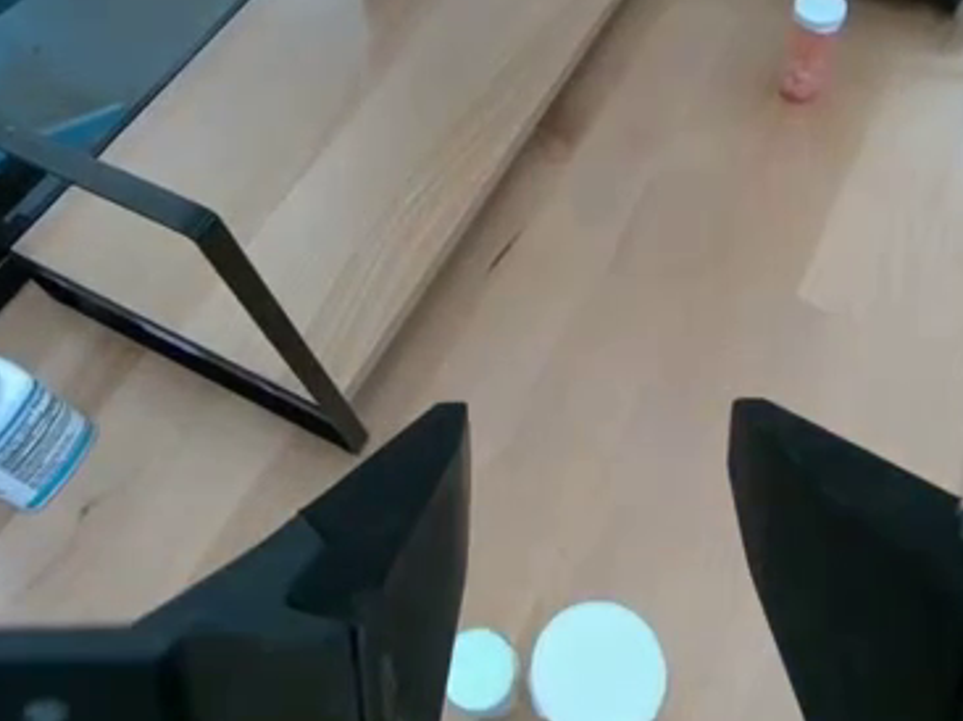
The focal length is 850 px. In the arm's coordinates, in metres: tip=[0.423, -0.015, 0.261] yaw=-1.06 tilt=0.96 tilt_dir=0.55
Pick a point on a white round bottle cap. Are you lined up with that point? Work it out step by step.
White round bottle cap: at (598, 661)
Where the gripper would land if lowered vertically: (599, 706)
Gap right in the picture ≈ 0.000 m
Gap up in the picture ≈ 0.014 m
Picture right, in the arm's axes = (cos(yaw), sin(yaw)) = (cos(-1.06), sin(-1.06)) = (0.489, -0.872)
Picture up, in the arm's axes = (-sin(yaw), cos(yaw)) = (0.872, 0.489)
Move = gap right × picture right + gap up × picture up = 0.000 × (0.489, -0.872) + 0.014 × (0.872, 0.489) = (0.012, 0.007) m
Target = tip + move = (0.423, -0.015) + (0.012, 0.007) = (0.435, -0.008) m
Length of the move = √(0.012² + 0.007²) = 0.014 m
Lined up (within 0.02 m)? 0.014 < 0.02, so yes
